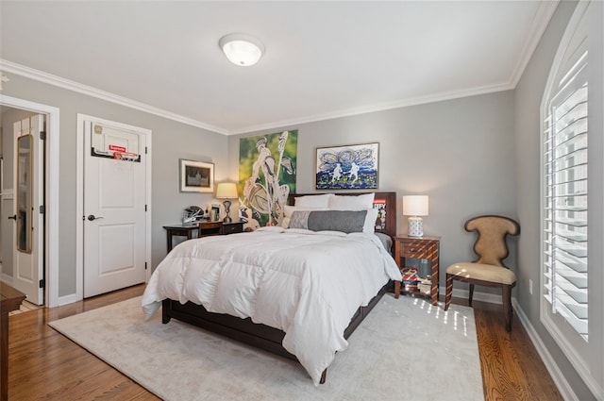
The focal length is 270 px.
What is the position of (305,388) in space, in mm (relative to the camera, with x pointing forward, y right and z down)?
(1649, 20, 1129)

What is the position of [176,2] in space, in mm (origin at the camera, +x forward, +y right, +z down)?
(1884, -865, -1361)

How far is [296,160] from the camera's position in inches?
177

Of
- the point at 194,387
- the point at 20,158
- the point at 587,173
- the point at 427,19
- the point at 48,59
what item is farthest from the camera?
the point at 20,158

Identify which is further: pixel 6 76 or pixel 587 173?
pixel 6 76

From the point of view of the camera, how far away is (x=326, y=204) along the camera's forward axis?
377 centimetres

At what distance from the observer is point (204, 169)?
476cm

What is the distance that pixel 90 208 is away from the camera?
3.32 meters

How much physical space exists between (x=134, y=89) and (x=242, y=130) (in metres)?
1.98

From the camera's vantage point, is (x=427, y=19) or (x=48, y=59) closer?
(x=427, y=19)

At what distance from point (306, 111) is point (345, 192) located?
135 centimetres

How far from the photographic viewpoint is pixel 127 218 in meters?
3.69

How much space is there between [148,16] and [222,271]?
197 cm

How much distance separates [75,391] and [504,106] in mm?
4523

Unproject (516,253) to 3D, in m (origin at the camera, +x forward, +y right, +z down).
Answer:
(2.93, 2.29, 0.56)

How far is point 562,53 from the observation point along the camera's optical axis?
1681 mm

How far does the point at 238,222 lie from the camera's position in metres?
4.99

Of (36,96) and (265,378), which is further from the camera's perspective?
(36,96)

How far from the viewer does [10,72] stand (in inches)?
107

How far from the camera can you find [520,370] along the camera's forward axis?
1.84 meters

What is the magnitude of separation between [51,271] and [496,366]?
168 inches

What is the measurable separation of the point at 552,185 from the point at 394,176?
2.02 meters

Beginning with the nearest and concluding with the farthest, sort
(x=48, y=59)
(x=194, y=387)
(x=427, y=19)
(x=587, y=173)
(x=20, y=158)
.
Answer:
(x=587, y=173) → (x=194, y=387) → (x=427, y=19) → (x=48, y=59) → (x=20, y=158)
